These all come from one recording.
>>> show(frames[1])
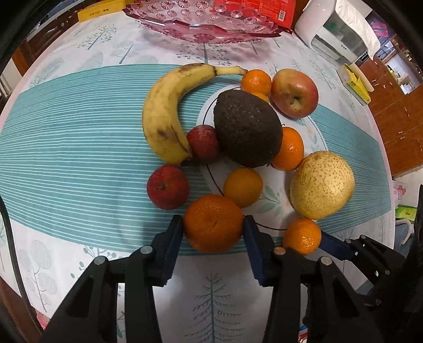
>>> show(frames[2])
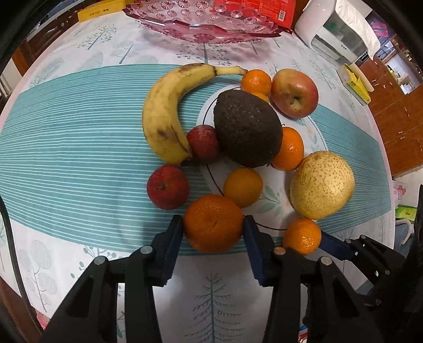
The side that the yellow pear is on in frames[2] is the right.
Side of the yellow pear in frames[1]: right.
